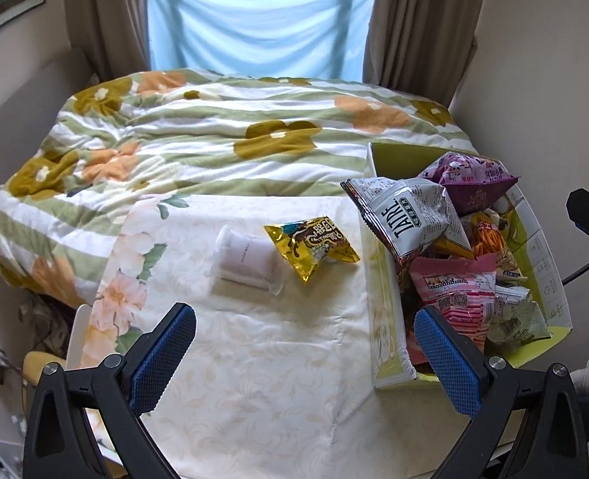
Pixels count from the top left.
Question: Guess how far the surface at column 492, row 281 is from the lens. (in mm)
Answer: 215

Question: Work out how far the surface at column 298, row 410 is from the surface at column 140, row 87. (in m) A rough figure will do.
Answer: 1.31

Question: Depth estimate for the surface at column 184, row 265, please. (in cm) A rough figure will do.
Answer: 36

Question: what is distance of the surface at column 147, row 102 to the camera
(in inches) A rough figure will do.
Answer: 35

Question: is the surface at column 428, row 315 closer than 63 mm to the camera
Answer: no

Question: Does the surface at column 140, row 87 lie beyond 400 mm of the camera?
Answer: yes

